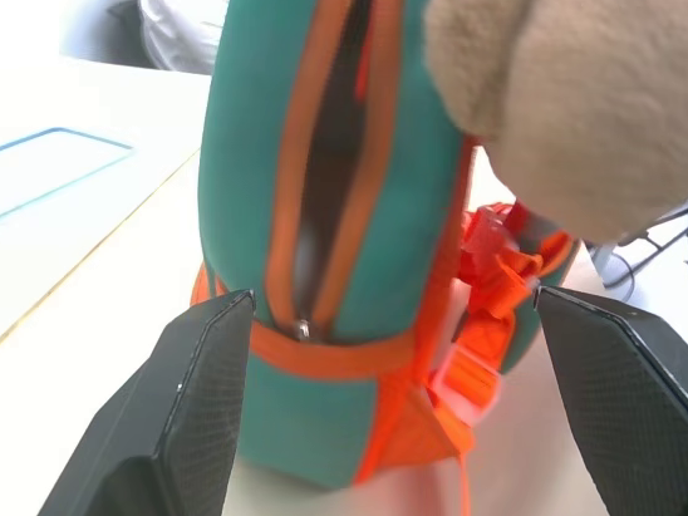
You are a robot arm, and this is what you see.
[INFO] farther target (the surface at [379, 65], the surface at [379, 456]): the surface at [379, 456]
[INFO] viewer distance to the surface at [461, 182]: 5 inches
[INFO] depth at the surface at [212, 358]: 3 inches
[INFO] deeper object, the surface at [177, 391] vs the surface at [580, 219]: the surface at [580, 219]
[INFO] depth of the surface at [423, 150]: 5 inches
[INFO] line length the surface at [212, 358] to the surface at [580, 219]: 3 inches
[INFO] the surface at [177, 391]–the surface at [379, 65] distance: 4 inches
